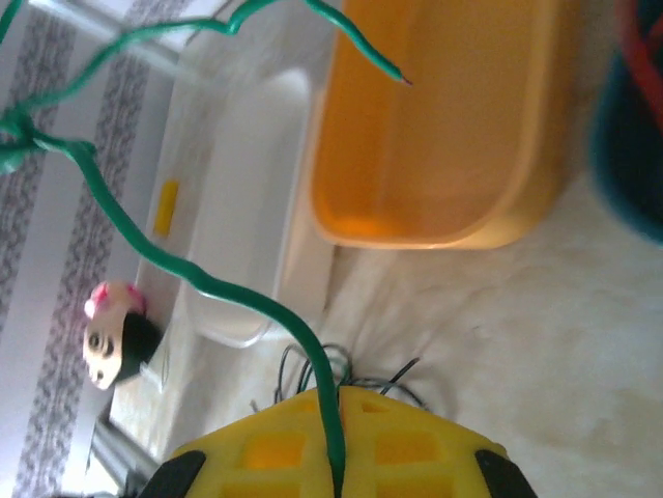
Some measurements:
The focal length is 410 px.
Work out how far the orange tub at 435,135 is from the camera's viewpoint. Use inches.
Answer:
12.0
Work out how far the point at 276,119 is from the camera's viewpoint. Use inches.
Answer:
17.4
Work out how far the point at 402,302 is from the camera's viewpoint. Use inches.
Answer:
11.9
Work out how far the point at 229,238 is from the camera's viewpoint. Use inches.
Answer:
17.6
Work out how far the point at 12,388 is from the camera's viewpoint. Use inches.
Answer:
26.0
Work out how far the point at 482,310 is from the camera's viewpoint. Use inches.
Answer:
10.1
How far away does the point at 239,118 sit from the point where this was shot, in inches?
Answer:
17.1
